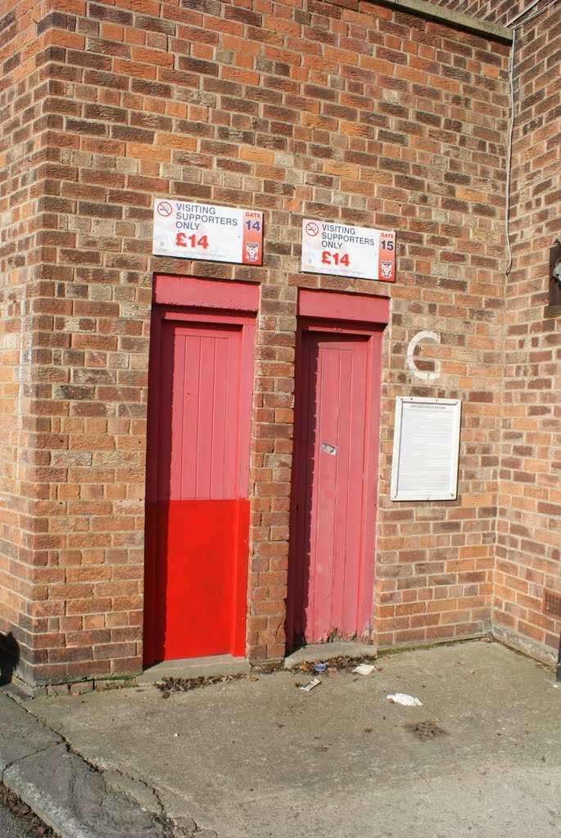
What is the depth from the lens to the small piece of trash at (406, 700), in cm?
511.7
